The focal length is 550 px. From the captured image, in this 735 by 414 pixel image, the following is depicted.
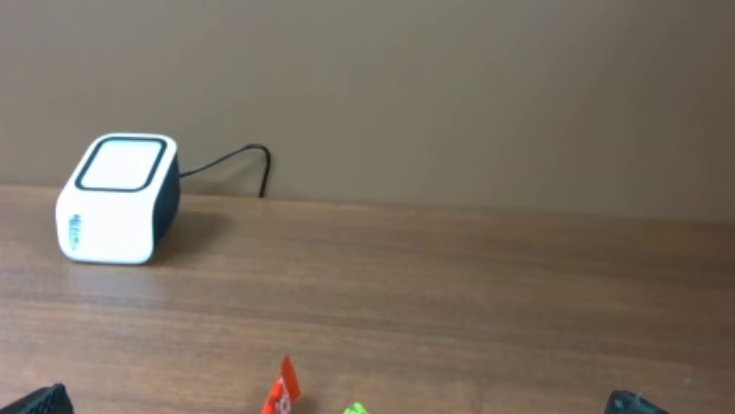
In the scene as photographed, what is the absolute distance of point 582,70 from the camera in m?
0.573

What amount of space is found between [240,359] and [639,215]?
479mm

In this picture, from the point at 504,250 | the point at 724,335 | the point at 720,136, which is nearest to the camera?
the point at 724,335

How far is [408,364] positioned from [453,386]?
0.114ft

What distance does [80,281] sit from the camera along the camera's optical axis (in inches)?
17.91

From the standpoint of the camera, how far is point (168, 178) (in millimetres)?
508

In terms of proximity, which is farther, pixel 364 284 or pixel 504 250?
pixel 504 250

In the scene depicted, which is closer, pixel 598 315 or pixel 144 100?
pixel 598 315

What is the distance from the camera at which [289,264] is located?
1.627 ft

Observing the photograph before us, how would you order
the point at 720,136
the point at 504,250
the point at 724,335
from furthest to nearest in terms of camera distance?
the point at 720,136 > the point at 504,250 > the point at 724,335

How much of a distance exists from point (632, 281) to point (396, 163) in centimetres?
26.4

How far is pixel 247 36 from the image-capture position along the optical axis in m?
0.567

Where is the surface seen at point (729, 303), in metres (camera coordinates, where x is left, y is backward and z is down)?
(-0.301, -0.471, 0.081)

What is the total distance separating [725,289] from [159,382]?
47.1cm

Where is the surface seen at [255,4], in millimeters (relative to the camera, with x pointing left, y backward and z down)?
(114, -553, -206)

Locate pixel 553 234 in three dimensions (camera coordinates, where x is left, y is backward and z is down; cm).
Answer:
(-18.9, -57.1, 2.8)

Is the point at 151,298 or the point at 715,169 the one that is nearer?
the point at 151,298

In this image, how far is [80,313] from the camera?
416 millimetres

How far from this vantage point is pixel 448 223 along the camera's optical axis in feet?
1.918

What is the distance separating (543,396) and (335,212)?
306mm

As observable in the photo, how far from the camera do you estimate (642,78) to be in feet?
1.886

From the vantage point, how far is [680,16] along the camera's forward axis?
54.8cm

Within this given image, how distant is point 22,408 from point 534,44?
56.6 centimetres
